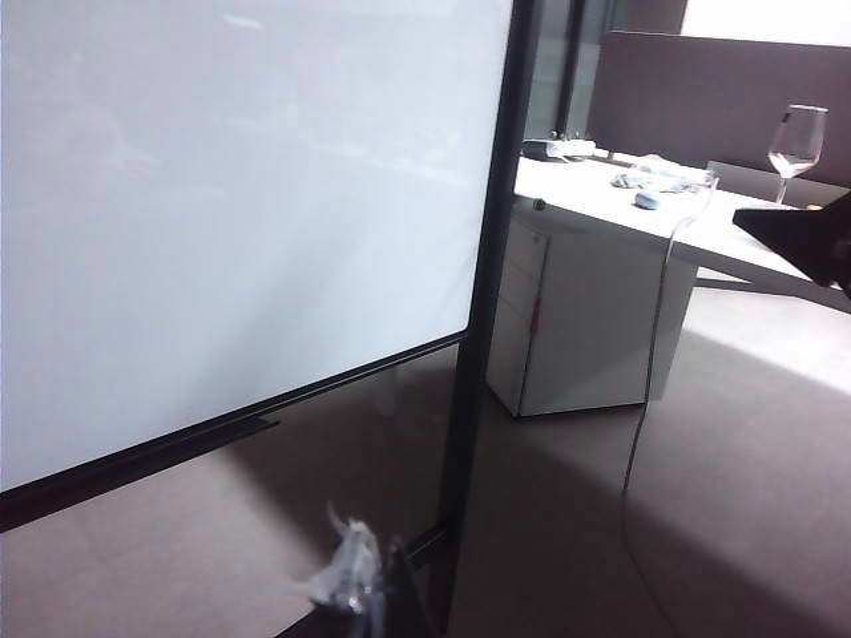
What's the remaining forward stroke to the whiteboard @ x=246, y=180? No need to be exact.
approximately 0.42 m

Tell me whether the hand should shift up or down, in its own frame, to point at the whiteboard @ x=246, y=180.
down

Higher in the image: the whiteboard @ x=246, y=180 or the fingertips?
the whiteboard @ x=246, y=180

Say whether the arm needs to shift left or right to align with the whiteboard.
left

